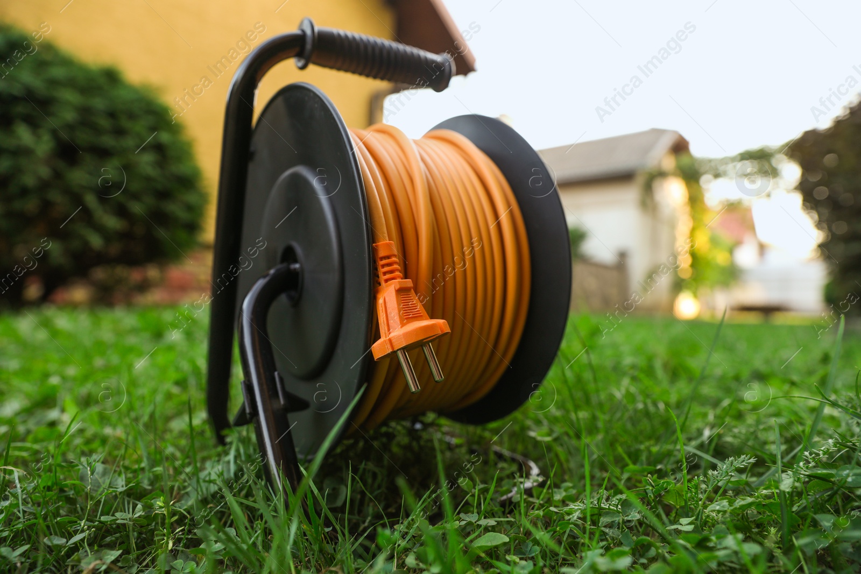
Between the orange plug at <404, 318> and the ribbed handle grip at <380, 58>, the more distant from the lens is the ribbed handle grip.
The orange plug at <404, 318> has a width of 3.4 centimetres.
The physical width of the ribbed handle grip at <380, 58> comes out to 2.7 centimetres.
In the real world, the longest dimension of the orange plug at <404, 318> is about 8.0 centimetres.
